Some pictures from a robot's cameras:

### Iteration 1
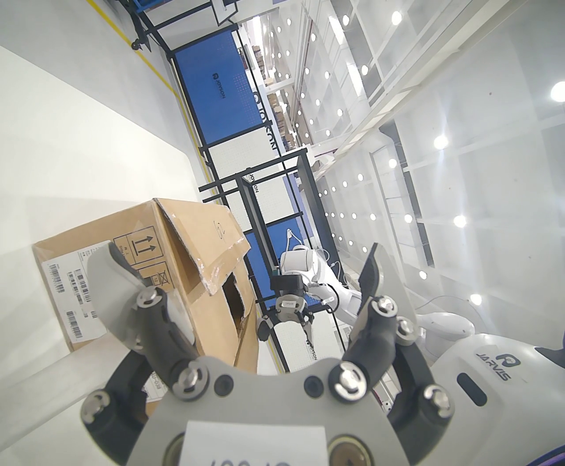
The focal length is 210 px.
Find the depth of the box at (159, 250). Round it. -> ~0.2 meters.

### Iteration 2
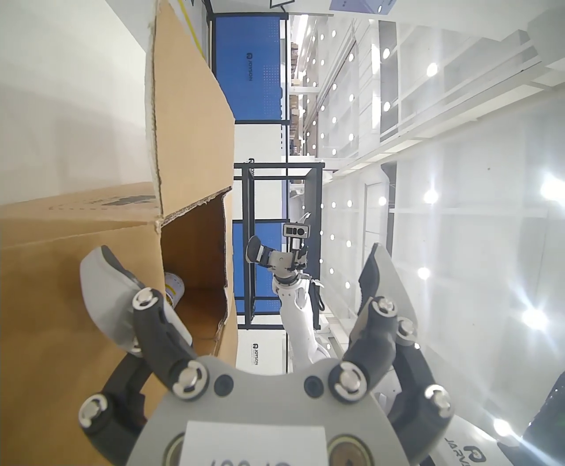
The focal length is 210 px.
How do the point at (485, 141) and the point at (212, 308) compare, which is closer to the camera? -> The point at (212, 308).
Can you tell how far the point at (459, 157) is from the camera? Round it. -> ~3.7 meters.

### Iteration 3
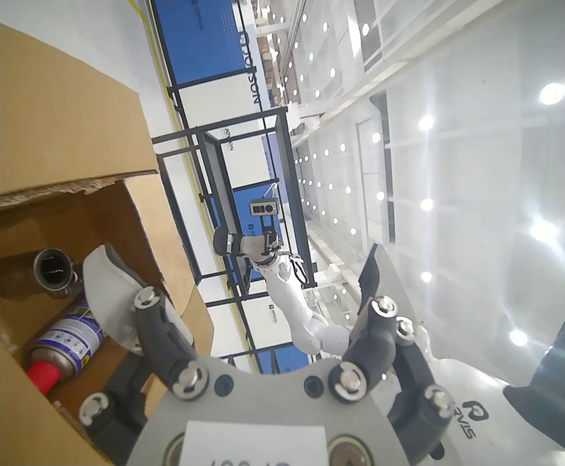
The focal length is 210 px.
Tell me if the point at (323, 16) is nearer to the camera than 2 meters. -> No.
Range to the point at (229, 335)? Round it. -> ~3.0 meters.
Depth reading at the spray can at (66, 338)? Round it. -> ~0.2 meters.
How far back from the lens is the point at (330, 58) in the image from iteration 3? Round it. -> ~4.6 meters.

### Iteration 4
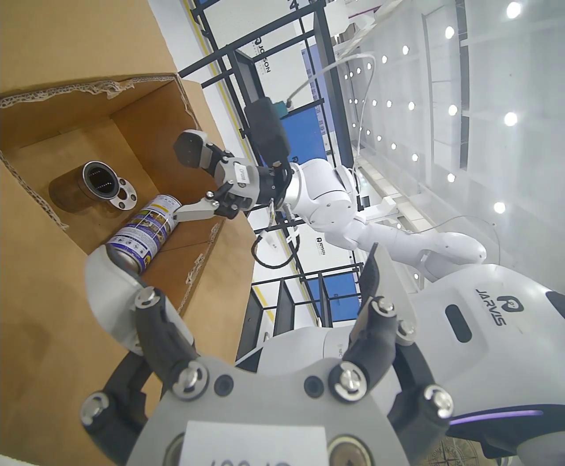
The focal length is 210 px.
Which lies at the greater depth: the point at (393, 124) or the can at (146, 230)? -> The point at (393, 124).
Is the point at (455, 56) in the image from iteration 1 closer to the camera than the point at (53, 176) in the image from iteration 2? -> No.

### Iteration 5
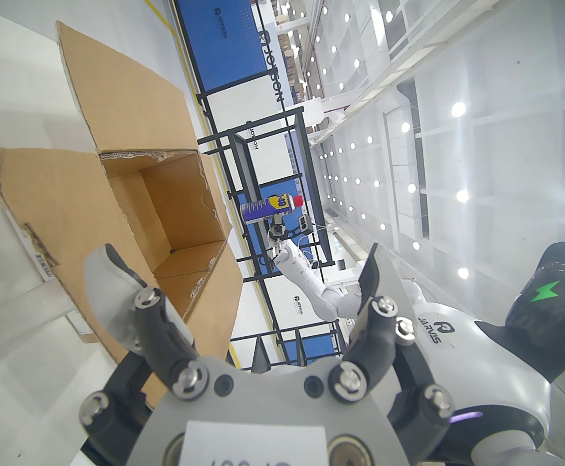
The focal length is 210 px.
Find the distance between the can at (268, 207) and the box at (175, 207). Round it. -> ~0.3 meters.
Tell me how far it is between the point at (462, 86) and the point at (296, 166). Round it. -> ~3.2 meters.
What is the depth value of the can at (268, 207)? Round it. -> ~0.6 meters.
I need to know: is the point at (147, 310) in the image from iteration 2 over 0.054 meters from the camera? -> Yes.
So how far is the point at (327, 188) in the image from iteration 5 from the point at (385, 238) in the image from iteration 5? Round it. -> ~2.3 meters.
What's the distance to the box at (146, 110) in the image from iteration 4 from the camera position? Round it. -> ~0.4 meters.
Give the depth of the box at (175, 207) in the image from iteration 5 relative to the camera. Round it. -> ~0.5 meters.
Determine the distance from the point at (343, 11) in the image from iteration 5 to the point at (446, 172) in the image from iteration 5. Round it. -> ~4.0 meters.
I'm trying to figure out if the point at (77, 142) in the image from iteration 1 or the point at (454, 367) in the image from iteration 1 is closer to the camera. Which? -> The point at (77, 142) in the image from iteration 1.
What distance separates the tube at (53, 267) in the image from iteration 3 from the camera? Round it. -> ~0.2 meters.
